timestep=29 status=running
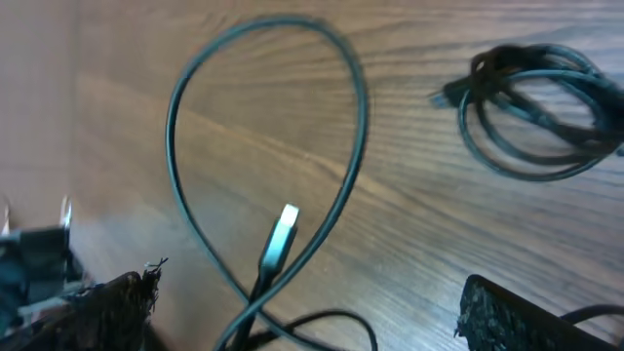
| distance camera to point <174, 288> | 463mm |
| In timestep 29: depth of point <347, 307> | 275mm |
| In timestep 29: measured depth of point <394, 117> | 240mm |
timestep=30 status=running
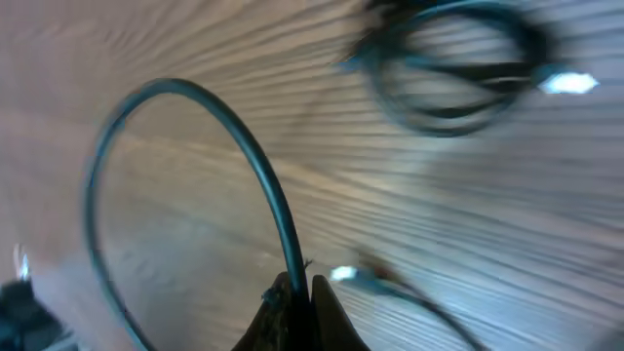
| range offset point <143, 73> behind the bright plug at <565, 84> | 170mm |
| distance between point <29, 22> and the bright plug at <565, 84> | 594mm |
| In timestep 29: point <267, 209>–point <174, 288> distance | 243mm |
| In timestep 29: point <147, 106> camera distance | 488mm |
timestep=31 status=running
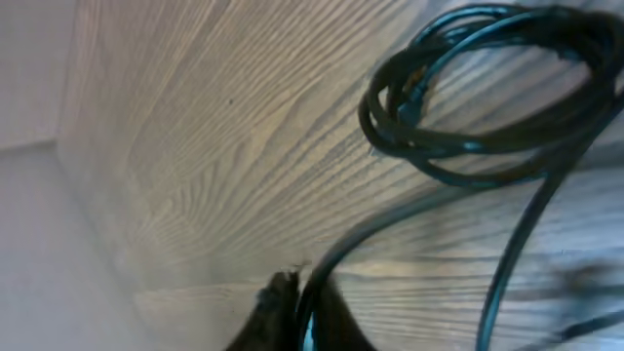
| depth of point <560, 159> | 128mm |
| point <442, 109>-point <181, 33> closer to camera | Point <442, 109> |
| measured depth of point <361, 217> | 206mm |
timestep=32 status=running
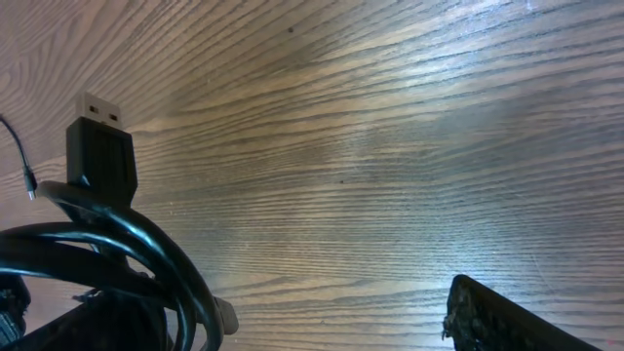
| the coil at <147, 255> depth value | 87mm |
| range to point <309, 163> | 233mm |
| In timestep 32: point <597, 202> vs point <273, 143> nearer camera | Point <597, 202> |
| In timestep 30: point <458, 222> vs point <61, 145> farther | Point <61, 145> |
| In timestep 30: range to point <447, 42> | 158mm |
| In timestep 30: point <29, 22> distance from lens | 426mm |
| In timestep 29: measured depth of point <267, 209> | 330mm |
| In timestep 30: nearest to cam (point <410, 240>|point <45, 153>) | Point <410, 240> |
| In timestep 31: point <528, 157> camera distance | 135mm |
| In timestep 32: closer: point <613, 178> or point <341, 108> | Point <613, 178> |
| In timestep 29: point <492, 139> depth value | 200mm |
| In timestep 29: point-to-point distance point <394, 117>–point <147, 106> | 406mm |
